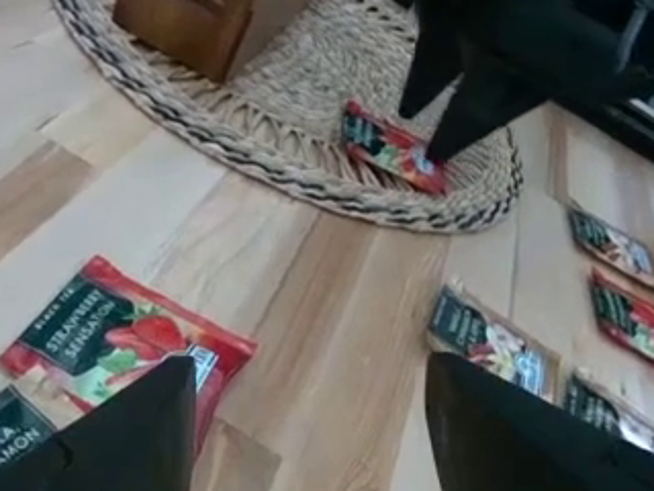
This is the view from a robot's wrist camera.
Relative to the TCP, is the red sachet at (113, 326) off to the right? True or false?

False

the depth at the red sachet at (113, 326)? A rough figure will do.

10 inches

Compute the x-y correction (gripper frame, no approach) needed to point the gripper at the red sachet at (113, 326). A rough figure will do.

Left 3 inches and down 2 inches

